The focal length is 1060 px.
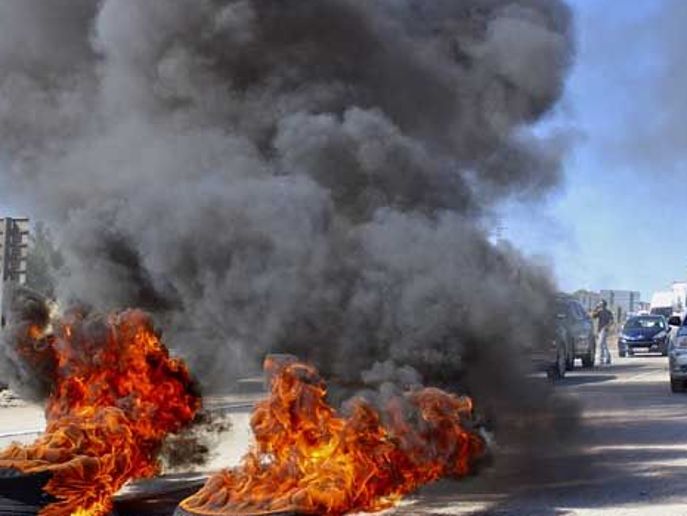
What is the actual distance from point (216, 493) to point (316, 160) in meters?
3.20

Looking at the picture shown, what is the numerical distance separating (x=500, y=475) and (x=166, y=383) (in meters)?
2.73

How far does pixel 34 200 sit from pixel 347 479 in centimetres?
562

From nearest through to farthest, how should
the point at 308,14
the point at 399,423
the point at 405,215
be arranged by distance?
the point at 399,423 → the point at 405,215 → the point at 308,14

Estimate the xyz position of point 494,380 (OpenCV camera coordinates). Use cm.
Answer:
(114, 93, 800)

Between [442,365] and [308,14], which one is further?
[308,14]

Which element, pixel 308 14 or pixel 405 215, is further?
pixel 308 14

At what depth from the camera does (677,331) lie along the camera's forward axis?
711 inches

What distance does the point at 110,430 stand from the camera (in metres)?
7.09

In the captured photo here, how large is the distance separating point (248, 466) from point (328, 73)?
419 cm

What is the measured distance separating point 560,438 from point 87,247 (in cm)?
461

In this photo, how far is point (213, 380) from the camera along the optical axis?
860 centimetres

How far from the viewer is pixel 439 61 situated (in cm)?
981

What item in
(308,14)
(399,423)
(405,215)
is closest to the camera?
(399,423)

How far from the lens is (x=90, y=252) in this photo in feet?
27.2

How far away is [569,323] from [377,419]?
61.3ft

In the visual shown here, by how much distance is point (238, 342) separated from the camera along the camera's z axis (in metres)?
7.81

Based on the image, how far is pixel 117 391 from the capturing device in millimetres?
7680

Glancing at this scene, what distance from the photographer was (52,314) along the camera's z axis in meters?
8.06

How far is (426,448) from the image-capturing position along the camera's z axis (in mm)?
6609

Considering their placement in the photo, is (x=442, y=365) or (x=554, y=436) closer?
(x=442, y=365)

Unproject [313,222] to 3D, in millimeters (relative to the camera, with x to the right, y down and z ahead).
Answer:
(-213, -256, 7652)

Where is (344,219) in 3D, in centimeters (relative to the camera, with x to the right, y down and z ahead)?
(1, -30, 822)
